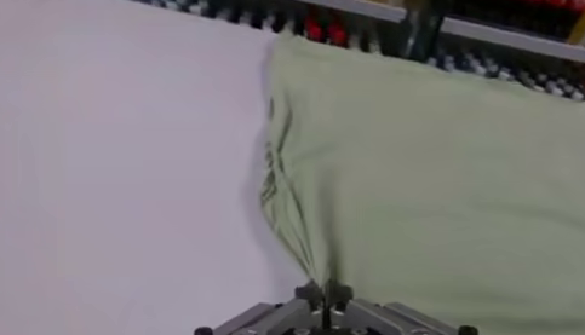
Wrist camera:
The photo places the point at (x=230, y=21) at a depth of one thousand three hundred forty-seven millimetres.
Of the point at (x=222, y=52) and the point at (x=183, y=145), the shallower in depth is the point at (x=183, y=145).
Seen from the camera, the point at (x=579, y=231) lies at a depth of three hundred thirty-six millimetres.
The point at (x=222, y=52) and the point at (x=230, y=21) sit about nine hundred thirty-five millimetres from each other.
